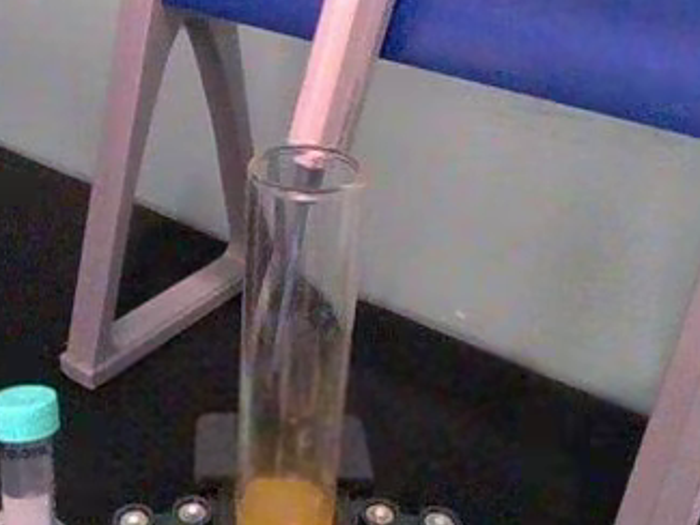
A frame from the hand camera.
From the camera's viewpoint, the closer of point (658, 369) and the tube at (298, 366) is the tube at (298, 366).
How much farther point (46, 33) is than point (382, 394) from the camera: 15.1 centimetres.
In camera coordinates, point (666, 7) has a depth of 28.8 centimetres.
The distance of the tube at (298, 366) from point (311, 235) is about 2.1 centimetres.
